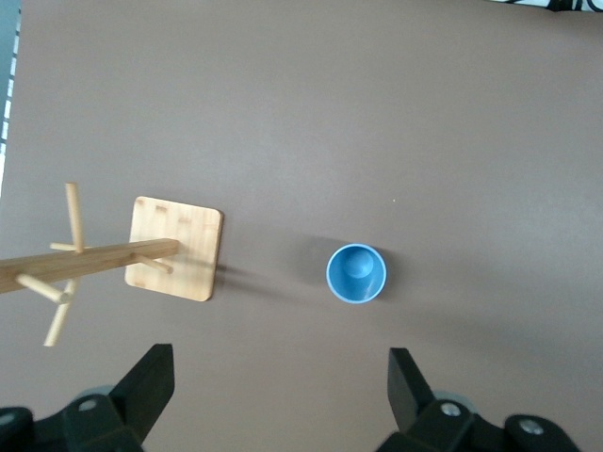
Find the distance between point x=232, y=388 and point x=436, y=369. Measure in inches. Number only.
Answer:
13.6
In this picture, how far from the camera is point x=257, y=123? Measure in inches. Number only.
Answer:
23.8
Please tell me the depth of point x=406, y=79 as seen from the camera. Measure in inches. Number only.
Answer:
22.2
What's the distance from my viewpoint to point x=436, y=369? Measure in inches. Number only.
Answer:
22.7
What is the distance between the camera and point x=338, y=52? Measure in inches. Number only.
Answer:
22.8
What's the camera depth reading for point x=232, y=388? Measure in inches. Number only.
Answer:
24.9
